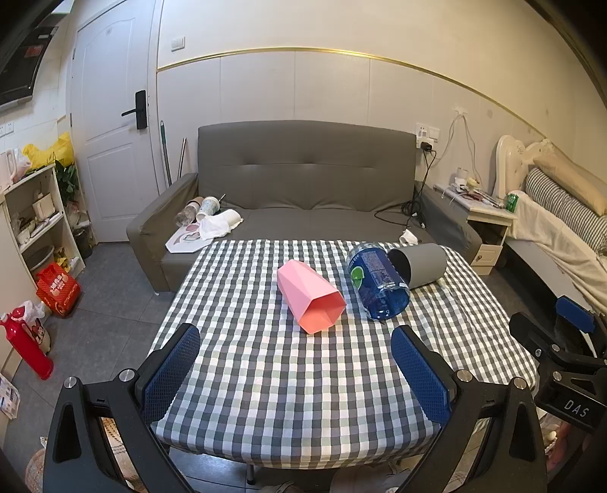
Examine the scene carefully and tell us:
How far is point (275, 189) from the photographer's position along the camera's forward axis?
1.129 metres

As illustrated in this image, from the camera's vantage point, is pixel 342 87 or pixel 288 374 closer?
pixel 288 374

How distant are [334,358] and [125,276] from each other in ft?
4.585

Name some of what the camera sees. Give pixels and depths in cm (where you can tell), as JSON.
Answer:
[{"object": "shelf", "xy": [34, 220]}, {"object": "checked tablecloth", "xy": [288, 387], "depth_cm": 22.7}, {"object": "grey cup", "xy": [419, 266], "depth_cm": 32.7}, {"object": "pink faceted cup", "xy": [309, 296], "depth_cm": 26.6}, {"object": "blue clear cup", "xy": [378, 283]}, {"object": "grey sofa", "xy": [304, 178], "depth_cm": 110.7}]

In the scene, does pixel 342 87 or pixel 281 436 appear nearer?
pixel 281 436

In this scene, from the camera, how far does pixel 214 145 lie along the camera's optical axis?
1039 millimetres

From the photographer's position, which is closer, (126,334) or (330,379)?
(330,379)

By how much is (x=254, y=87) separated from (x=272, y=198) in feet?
2.056

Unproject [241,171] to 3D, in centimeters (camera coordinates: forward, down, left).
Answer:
(109.3, -44.5, 26.9)

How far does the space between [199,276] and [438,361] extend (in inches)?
14.98

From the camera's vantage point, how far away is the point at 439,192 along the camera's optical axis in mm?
1189

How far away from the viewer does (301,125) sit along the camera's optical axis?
100.3cm

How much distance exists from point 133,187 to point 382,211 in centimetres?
156.5

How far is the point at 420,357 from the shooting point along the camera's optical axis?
7.8 cm

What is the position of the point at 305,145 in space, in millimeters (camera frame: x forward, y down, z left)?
(1044, -557, -51)

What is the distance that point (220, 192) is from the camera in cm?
113.4

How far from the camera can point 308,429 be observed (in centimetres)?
18.5

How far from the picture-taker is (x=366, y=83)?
93.7 centimetres
